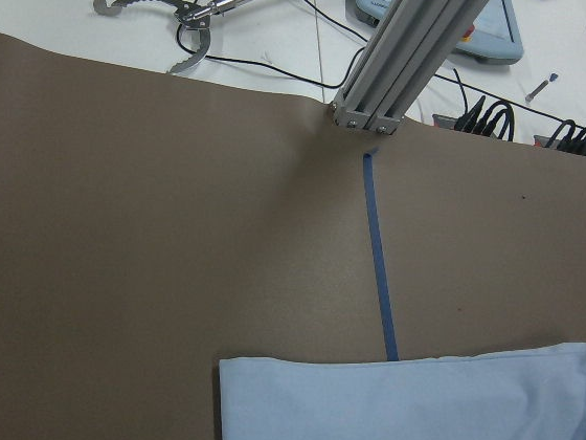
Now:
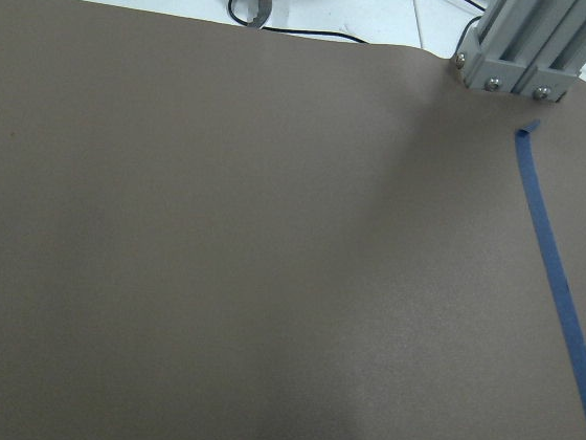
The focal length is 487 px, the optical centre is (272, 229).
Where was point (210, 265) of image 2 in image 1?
[185, 238]
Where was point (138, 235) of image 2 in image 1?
[143, 221]
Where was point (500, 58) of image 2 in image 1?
[355, 110]
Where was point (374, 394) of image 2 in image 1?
[273, 303]
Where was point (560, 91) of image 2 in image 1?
[392, 128]
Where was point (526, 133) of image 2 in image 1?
[370, 156]
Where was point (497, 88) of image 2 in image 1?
[354, 126]
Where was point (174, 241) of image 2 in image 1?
[163, 224]
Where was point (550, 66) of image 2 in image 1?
[385, 114]
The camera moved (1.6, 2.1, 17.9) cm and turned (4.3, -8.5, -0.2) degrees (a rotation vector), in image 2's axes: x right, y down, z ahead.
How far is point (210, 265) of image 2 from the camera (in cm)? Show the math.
In image 1: (185, 238)
Lens distortion: small
With the camera's turn undone = (185, 238) rotated by (-4.3, 8.5, 0.2) degrees = (258, 274)
Disparity in x = 258 - 210 = 48 px
Pixels from centre = 258 - 272 = -14 px
Depth = (focal length * move right - pixels from centre * move ahead) / disparity = (487 * 1.6 - (-14) * 17.9) / 48 = (779.2 - (-250.6)) / 48 = 1029.8 / 48 = 21.5 cm
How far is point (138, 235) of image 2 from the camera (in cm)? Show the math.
In image 1: (143, 221)
Lens distortion: small
With the camera's turn undone = (143, 221) rotated by (-4.3, 8.5, 0.2) degrees = (218, 257)
Disparity in x = 218 - 138 = 80 px
Pixels from centre = 218 - 272 = -54 px
Depth = (focal length * move right - pixels from centre * move ahead) / disparity = (487 * 1.6 - (-54) * 17.9) / 80 = (779.2 - (-966.6)) / 80 = 1745.8 / 80 = 21.8 cm
